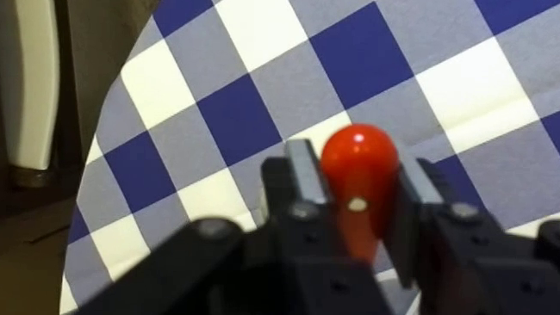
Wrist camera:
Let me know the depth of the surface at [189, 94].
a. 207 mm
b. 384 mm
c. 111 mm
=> b. 384 mm
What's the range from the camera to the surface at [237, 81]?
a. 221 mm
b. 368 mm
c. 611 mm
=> b. 368 mm
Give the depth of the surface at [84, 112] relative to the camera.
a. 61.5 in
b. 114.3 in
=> a. 61.5 in
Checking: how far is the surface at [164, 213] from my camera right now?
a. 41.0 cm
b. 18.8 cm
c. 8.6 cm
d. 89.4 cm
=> a. 41.0 cm
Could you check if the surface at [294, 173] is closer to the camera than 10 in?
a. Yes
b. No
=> a. Yes
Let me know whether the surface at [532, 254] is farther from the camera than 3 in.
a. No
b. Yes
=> b. Yes
